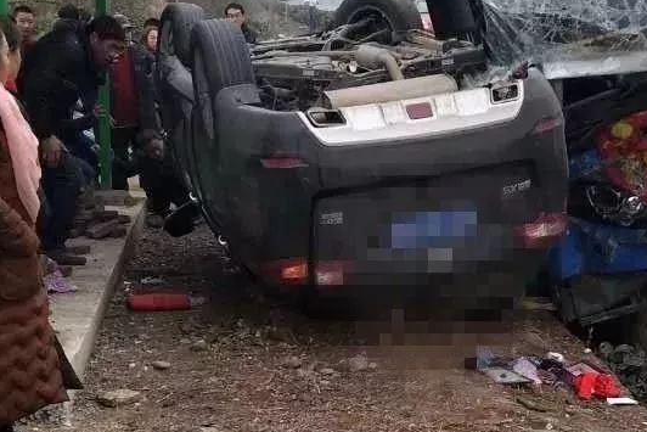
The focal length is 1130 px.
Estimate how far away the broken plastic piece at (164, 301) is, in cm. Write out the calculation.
Edge pixels: (125, 302), (194, 301)
True size ≈ 39.4 cm
Apparent size = √((194 − 125)² + (302 − 301)²) = 69 px
Distance = focal length × true size ÷ apparent size = 1130 × 39.4 ÷ 69 = 645.2 cm
